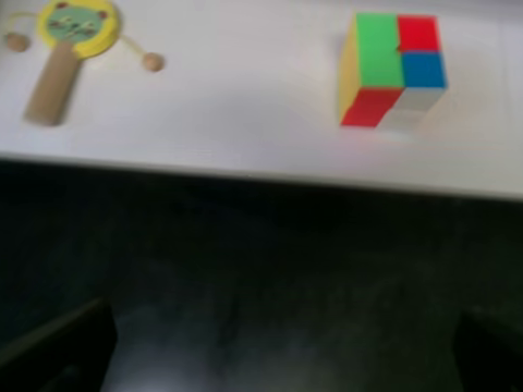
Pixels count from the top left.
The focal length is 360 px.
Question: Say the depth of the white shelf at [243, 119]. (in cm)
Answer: Maybe 24 cm.

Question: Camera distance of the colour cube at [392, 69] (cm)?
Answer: I'd estimate 19 cm.

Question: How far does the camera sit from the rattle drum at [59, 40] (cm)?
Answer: 24 cm, roughly.

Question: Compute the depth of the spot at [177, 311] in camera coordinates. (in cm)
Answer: 29 cm from the camera.

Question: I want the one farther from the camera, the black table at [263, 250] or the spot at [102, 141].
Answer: The black table at [263, 250].

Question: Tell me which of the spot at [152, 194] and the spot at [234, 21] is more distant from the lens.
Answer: The farther one is the spot at [152, 194].

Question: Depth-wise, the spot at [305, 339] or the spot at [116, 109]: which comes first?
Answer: I'd say the spot at [116, 109].

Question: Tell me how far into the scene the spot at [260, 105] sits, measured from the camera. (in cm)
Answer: Roughly 24 cm.

